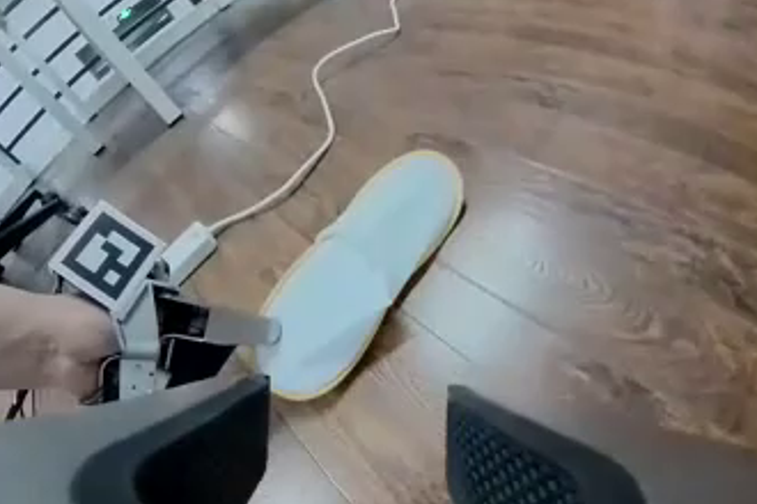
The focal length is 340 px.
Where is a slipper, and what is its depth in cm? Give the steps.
Position in the image: (352, 269)
Endpoints: (315, 241), (397, 300)
Apparent size = sqrt((397 - 315)**2 + (300 - 241)**2) = 101 px
Physical size ~ 10.6 cm
Distance = focal length * physical size / apparent size = 340 * 10.6 / 101 = 35.7 cm
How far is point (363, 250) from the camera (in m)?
0.359
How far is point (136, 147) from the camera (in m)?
0.947
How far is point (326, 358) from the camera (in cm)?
31.4
